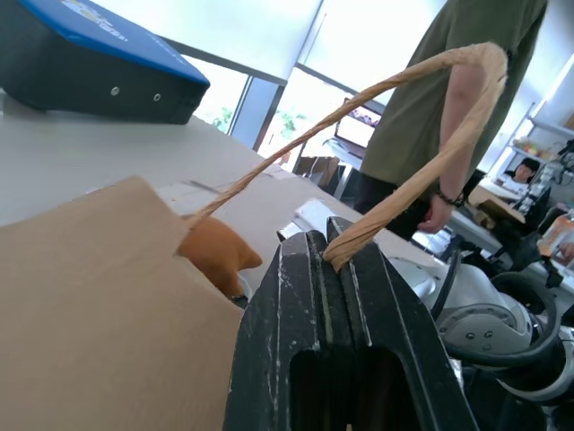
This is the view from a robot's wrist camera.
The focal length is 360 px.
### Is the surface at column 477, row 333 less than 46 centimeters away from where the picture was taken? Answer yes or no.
Yes.

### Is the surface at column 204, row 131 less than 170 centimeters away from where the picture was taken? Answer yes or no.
Yes.

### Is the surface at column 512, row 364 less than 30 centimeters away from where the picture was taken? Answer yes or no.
Yes.

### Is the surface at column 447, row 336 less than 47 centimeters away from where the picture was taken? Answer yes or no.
Yes.

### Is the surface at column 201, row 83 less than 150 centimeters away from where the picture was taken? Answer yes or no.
Yes.

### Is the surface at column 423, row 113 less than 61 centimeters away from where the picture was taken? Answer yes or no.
No.

